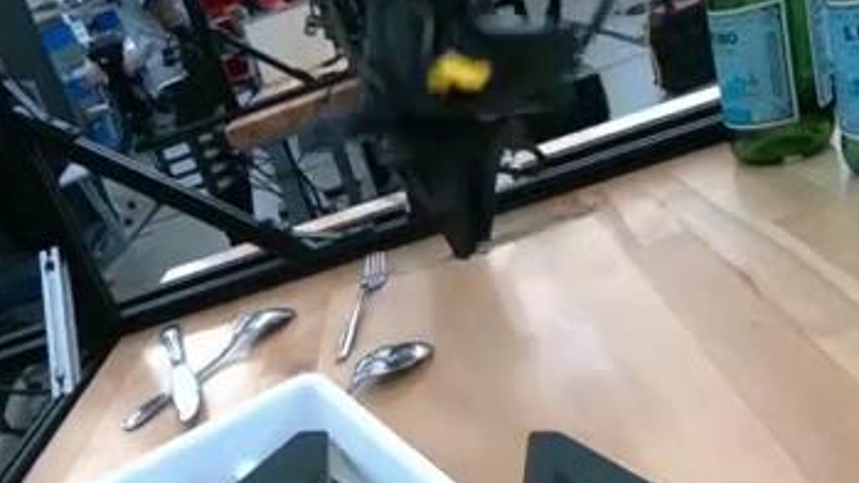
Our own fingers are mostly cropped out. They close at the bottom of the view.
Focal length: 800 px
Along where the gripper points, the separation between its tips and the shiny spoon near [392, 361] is 16in.
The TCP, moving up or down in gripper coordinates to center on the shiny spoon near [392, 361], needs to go 6in down.
